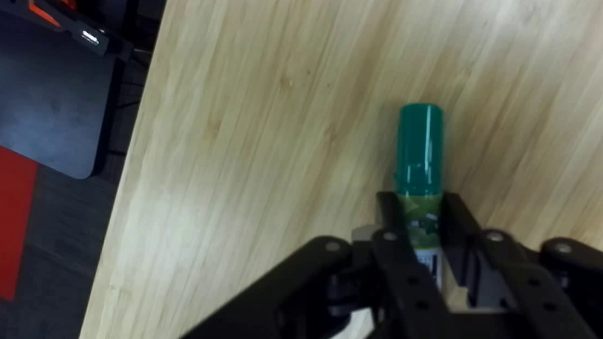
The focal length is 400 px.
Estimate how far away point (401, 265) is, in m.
0.104
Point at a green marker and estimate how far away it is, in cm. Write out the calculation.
Location: (421, 128)
Edge pixels: (397, 195), (441, 195)
Span in the image = 441 - 397 = 44 px
Real span ≈ 1.7 cm
Distance from the camera = focal length × real span / span in the image = 400 × 1.7 / 44 = 15.5 cm
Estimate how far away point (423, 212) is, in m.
0.153
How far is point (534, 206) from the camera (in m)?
0.164
